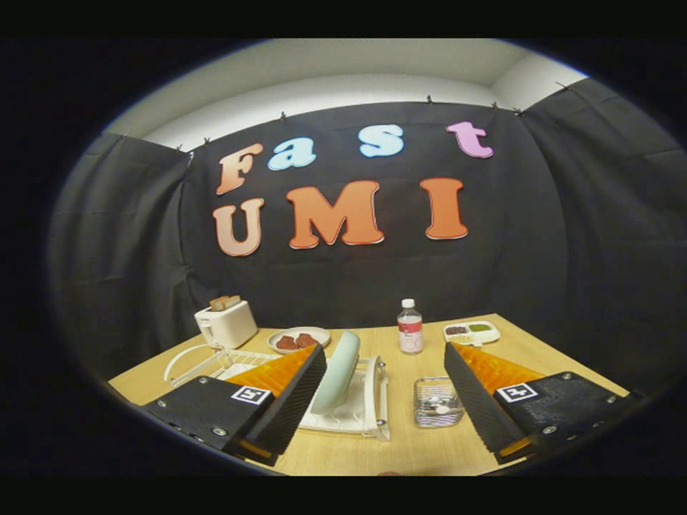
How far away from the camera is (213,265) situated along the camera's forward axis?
98.1cm

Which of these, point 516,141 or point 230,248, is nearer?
point 516,141

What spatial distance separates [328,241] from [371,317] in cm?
34.1

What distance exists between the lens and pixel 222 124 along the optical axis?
1033 millimetres

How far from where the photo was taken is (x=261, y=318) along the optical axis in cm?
91.9

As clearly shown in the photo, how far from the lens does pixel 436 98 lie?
28.39 inches

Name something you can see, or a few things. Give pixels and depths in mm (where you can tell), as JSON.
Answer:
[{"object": "dish rack", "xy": [373, 400], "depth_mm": 234}, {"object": "shiny metal wire basket", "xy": [437, 403]}, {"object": "glossy smooth plate", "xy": [337, 383]}]

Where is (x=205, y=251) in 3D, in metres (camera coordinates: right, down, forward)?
(-0.669, -0.040, 0.992)

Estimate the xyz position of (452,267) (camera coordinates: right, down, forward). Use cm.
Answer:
(36.1, 3.8, 72.0)

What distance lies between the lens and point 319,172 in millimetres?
821

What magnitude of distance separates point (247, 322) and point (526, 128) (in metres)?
1.40

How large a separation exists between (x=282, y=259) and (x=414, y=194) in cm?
54.9

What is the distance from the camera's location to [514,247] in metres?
0.66

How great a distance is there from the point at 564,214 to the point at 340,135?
940mm

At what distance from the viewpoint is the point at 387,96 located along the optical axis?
0.80m

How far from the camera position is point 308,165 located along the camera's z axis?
0.83 metres

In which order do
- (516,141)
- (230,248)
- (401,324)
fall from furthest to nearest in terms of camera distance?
1. (230,248)
2. (516,141)
3. (401,324)

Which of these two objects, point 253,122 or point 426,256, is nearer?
point 426,256
